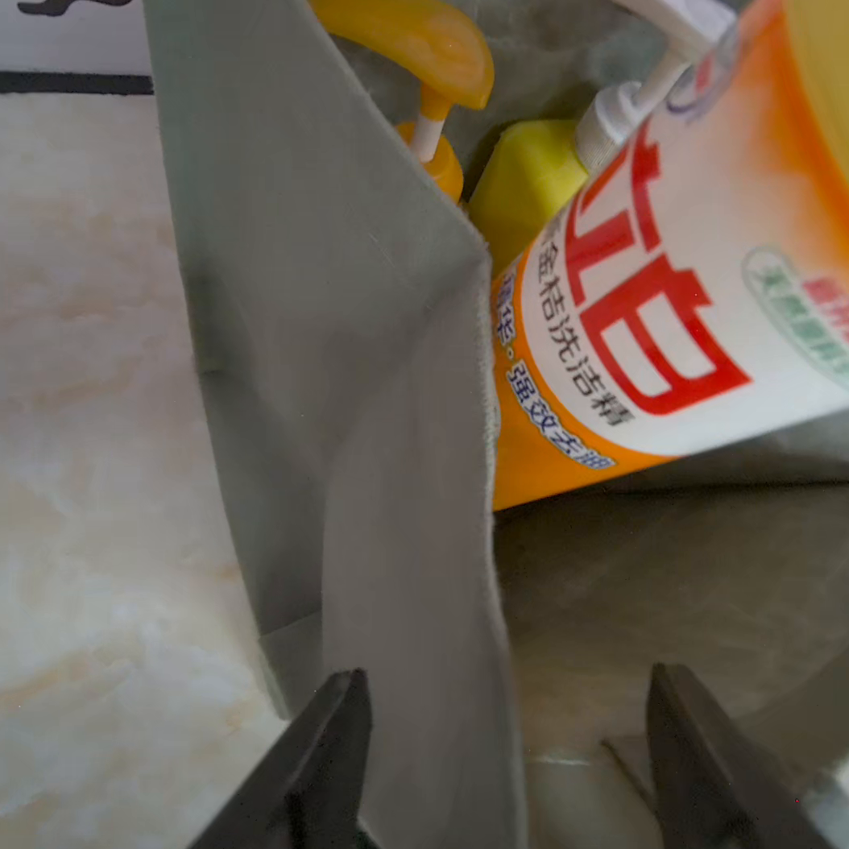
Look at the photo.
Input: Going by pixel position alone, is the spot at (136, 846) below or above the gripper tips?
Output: below
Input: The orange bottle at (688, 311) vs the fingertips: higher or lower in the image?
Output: higher
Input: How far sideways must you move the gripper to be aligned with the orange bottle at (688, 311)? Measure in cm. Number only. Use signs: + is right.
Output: 2.9
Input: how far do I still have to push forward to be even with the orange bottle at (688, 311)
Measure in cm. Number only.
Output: 2.0
